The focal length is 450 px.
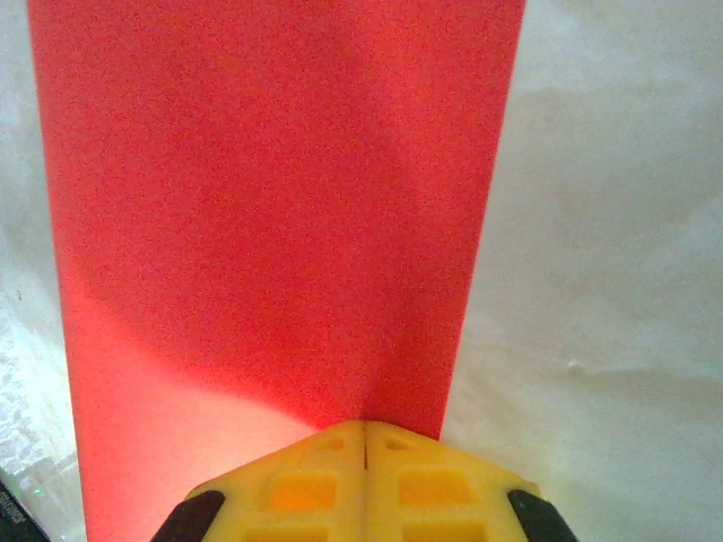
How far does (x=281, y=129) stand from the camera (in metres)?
0.081

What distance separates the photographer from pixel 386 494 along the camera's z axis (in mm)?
63

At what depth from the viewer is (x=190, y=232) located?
10.8 cm

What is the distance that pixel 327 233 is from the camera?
0.270 feet

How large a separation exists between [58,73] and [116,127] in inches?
1.27

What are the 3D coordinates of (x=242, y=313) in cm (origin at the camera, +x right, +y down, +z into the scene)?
(-2.8, 0.9, 10.3)

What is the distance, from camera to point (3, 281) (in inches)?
8.43

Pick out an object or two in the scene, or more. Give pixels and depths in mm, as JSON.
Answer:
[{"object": "red sheet", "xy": [282, 192], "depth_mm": 86}]

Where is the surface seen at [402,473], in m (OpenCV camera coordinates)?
(0.006, 0.031, 0.070)

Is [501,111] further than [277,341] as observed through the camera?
No

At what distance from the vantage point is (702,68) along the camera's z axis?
48 mm

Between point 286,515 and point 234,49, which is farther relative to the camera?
point 234,49

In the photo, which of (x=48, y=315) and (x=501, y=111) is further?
(x=48, y=315)

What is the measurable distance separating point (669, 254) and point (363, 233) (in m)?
0.045

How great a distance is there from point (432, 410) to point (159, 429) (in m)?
0.109

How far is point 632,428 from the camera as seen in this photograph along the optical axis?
62 mm

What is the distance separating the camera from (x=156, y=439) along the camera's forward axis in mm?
153

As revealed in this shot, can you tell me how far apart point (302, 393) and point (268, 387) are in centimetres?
1.1
